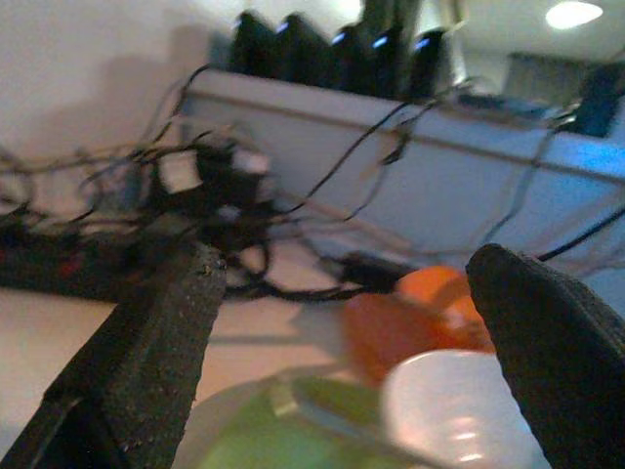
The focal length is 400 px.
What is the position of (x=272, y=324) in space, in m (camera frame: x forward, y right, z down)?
(0.376, -0.041, 0.083)

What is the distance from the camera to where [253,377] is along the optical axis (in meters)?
0.297

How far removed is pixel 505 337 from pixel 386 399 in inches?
4.59

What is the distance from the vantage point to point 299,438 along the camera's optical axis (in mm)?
233

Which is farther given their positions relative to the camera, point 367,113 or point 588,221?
point 367,113

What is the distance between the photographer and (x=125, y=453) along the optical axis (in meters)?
0.060

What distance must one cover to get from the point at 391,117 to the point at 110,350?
518 mm

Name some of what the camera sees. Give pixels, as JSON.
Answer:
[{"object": "ceiling lamp", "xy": [573, 15]}]

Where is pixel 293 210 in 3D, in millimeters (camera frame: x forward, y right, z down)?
(595, -35, -39)

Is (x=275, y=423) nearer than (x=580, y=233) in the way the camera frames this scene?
Yes

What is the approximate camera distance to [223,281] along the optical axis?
9.8cm

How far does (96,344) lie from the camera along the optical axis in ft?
0.209

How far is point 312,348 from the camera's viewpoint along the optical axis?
353 mm

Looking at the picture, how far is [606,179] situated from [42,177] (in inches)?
26.03

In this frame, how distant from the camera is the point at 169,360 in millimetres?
71

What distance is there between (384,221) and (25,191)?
448mm

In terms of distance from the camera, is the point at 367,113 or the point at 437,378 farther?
the point at 367,113

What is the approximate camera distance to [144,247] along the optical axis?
13.63 inches
